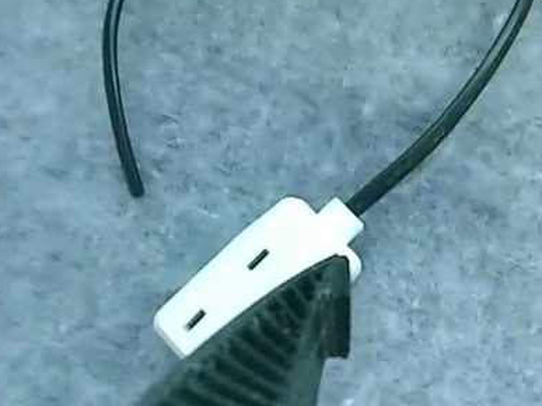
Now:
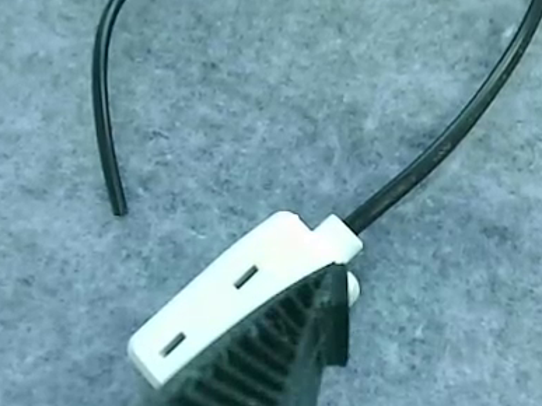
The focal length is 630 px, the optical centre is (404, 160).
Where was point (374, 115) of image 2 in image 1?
[372, 99]
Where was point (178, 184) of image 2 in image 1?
[189, 165]
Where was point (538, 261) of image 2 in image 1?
[524, 238]
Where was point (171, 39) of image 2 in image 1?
[175, 23]
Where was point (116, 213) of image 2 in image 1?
[134, 194]
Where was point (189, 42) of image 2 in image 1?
[193, 26]
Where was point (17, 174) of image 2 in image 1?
[38, 155]
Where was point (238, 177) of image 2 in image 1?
[245, 159]
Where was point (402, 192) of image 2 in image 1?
[399, 176]
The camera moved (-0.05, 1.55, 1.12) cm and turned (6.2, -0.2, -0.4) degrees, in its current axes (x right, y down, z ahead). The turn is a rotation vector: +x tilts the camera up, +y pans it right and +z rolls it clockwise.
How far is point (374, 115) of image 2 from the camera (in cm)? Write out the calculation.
In image 1: (372, 99)
Lens distortion: small
Without the rotation = (372, 99) rotated by (-6.2, 0.2, 0.4) degrees = (375, 167)
Parallax in y = 167 − 115 = 52 px
Pixels from centre = 167 − 160 = 7 px
Depth = (focal length × move down − pixels from centre × move ahead) ÷ parallax = (630 × 1.55 − 7 × 1.12) ÷ 52 = (976.5 − 7.84) ÷ 52 = 968.66 ÷ 52 = 18.6 cm
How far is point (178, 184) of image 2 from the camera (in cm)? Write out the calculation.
In image 1: (189, 165)
Lens distortion: small
Without the rotation = (189, 165) rotated by (-6.2, 0.2, 0.4) degrees = (190, 232)
Parallax in y = 232 − 184 = 48 px
Pixels from centre = 232 − 160 = 72 px
Depth = (focal length × move down − pixels from centre × move ahead) ÷ parallax = (630 × 1.55 − 72 × 1.12) ÷ 48 = (976.5 − 80.64) ÷ 48 = 895.86 ÷ 48 = 18.7 cm
